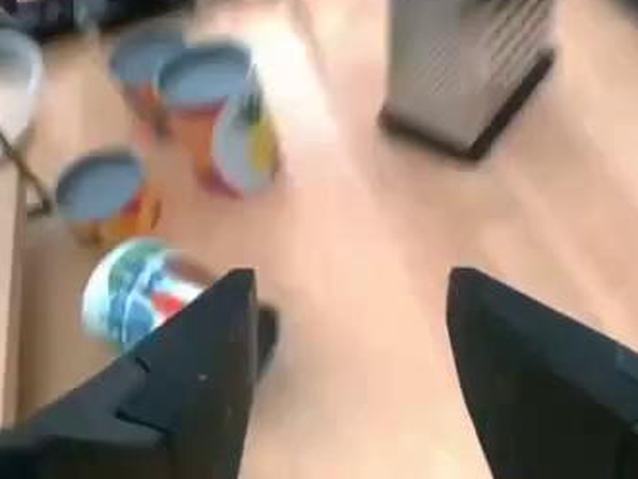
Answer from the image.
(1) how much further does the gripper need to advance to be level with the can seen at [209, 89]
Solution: 11.4 in
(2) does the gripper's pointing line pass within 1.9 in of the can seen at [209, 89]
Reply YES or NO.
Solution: NO
